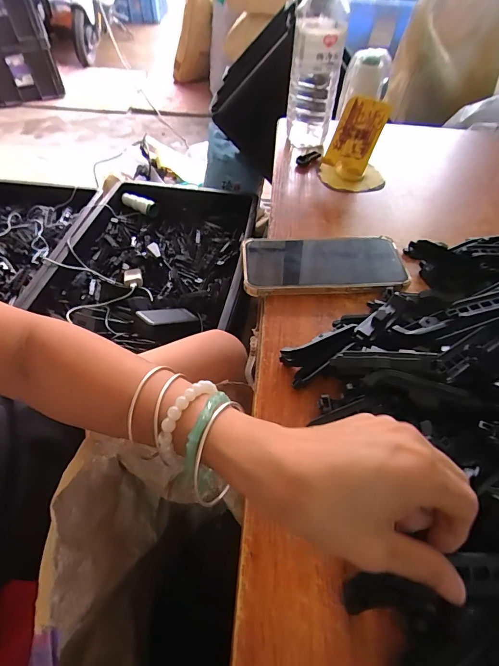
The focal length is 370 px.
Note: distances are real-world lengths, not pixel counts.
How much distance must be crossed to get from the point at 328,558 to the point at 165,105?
266.2cm

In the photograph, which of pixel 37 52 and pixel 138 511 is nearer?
pixel 138 511

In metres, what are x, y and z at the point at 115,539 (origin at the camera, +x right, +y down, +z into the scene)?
(-0.121, 0.185, 0.336)

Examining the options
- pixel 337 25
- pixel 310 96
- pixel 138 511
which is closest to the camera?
pixel 138 511

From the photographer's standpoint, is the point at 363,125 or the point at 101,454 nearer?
the point at 101,454

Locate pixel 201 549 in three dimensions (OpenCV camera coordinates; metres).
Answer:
(-0.086, 0.392, 0.676)

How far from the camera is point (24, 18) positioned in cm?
198.4

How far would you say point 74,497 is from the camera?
308 mm

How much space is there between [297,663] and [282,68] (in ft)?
3.319

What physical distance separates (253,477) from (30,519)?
0.821 feet

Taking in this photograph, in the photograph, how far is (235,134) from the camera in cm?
102.3

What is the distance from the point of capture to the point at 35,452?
1.153 ft

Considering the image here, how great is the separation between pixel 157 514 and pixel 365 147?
0.507 meters

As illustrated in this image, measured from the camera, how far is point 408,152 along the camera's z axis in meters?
0.729

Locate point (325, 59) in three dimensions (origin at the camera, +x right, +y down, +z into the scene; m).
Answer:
(0.104, -0.375, 0.513)

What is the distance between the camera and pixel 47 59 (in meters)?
2.154

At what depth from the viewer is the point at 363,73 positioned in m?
0.558

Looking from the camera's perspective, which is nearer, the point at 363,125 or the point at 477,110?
the point at 363,125

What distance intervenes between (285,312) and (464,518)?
0.736 ft

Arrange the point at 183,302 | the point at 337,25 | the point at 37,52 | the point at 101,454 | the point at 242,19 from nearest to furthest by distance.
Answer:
the point at 101,454 → the point at 337,25 → the point at 183,302 → the point at 242,19 → the point at 37,52

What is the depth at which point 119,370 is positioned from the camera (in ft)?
0.803

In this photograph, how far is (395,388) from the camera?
10.42 inches

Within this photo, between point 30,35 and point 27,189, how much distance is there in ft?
5.490
